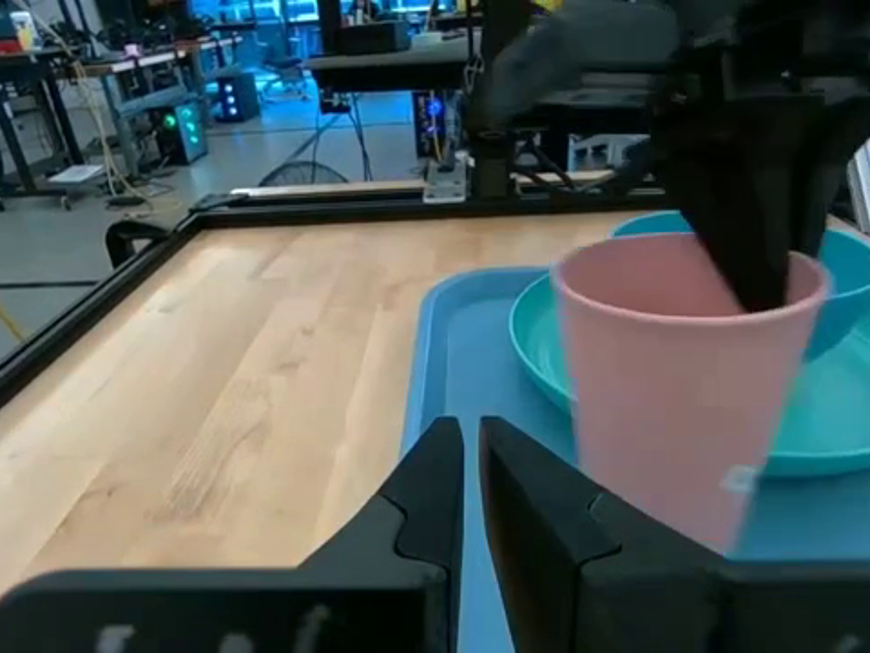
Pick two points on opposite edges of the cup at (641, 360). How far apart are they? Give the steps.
Actual size ≈ 7.0 cm
Edges: (564, 332), (782, 411)
Size in the image = √((782 - 564)² + (411 - 332)²) = 232 px
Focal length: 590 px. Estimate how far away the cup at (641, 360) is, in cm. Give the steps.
Depth = focal length · actual size / size in the image = 590 · 7.0 / 232 = 17.8 cm
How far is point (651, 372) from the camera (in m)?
0.168
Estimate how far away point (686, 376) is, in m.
0.165
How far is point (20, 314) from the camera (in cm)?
239.2
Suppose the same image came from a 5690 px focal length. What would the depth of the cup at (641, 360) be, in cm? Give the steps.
Depth = focal length · actual size / size in the image = 5690 · 7.0 / 232 = 171.7 cm
